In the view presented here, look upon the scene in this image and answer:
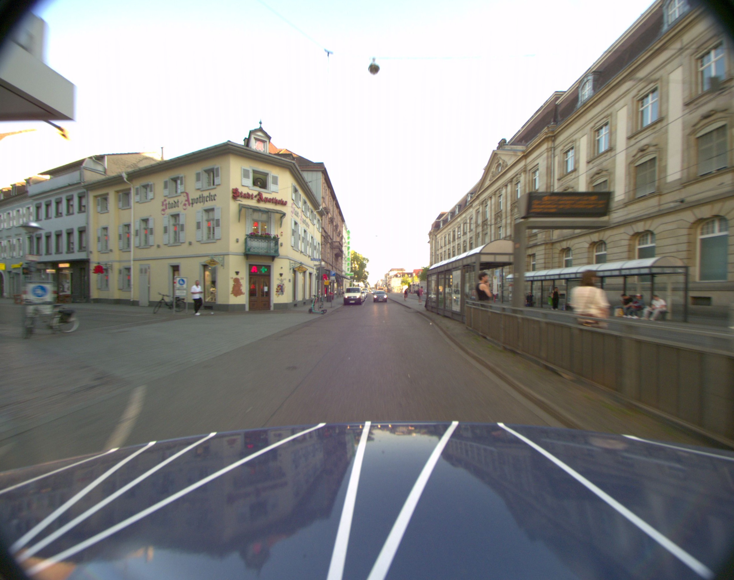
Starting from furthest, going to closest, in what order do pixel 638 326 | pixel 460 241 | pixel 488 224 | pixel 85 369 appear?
pixel 460 241
pixel 488 224
pixel 638 326
pixel 85 369

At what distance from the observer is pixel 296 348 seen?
7.38 metres

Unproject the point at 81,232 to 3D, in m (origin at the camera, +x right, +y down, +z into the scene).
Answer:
(-26.07, -5.51, 23.42)

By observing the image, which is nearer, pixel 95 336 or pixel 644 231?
pixel 95 336

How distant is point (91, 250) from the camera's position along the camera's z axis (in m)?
22.7

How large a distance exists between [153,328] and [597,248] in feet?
99.5

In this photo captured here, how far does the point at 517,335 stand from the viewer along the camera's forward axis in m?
5.01

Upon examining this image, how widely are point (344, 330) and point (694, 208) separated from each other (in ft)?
67.6

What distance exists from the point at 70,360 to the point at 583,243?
30.7 metres

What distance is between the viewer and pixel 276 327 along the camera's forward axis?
1117 centimetres

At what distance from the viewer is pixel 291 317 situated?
1495cm

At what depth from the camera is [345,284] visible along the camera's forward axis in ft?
189

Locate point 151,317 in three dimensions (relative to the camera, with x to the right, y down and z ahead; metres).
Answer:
(-11.83, 1.34, 14.03)

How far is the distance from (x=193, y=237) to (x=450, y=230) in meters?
53.6

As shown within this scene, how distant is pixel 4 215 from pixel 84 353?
4313 centimetres

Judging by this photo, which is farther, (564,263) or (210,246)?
(564,263)

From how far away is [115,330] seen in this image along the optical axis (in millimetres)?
10238

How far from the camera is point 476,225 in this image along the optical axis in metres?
43.8

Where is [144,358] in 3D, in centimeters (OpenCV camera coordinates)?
(-543, 159, 625)

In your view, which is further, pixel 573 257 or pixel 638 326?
pixel 573 257

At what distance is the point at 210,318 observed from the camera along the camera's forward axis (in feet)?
44.8

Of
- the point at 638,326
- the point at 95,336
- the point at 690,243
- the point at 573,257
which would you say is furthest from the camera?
the point at 573,257

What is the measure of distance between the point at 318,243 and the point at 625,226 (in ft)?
84.4
